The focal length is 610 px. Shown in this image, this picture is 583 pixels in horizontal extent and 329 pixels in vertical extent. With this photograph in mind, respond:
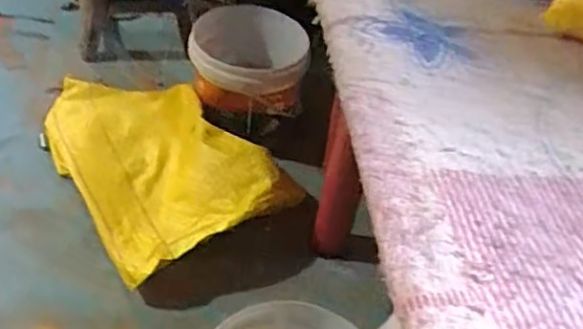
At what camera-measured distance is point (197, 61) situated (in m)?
1.017

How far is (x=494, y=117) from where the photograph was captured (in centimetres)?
44.2

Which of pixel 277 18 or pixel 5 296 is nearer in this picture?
pixel 5 296

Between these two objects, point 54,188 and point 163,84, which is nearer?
point 54,188

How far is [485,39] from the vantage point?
50.8 centimetres

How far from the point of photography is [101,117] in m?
1.086

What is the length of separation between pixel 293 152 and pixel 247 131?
0.094 meters

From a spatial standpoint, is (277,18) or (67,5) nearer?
(277,18)

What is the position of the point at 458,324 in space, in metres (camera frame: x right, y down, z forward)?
(0.083, 0.080, 0.301)

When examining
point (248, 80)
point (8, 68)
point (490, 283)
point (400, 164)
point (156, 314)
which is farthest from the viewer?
point (8, 68)

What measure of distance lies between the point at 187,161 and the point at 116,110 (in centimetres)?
22.7

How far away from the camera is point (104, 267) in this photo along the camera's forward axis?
882 millimetres

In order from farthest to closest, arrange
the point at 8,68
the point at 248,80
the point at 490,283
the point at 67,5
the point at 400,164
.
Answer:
1. the point at 67,5
2. the point at 8,68
3. the point at 248,80
4. the point at 400,164
5. the point at 490,283

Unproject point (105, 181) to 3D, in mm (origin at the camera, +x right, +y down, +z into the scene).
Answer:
(-295, 27, 962)

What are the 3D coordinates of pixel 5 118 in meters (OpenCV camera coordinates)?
(-0.531, -0.086, 1.125)

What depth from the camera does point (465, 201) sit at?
0.370 m

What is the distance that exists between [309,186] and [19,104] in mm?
567

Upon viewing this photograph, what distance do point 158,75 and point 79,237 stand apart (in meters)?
0.426

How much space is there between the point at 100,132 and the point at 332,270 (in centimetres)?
44.8

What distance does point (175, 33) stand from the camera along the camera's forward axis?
125.7 centimetres

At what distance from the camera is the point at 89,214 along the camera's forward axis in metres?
0.908

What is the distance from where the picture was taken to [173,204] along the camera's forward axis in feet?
3.008

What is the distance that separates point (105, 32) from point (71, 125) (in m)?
0.309
